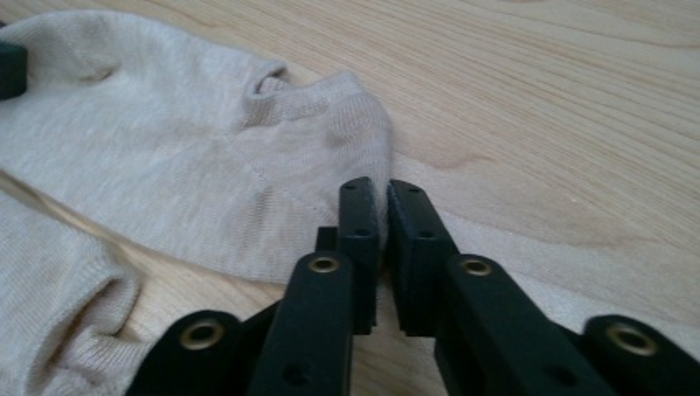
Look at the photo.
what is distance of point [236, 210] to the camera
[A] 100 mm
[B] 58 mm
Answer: [A]
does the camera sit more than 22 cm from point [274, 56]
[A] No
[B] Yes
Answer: [A]
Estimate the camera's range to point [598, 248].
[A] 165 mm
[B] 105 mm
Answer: [B]
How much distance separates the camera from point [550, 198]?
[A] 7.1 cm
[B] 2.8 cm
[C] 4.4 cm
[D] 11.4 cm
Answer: [D]
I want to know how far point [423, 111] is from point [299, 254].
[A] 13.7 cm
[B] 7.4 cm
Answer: [B]
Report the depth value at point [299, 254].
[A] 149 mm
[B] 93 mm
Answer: [B]
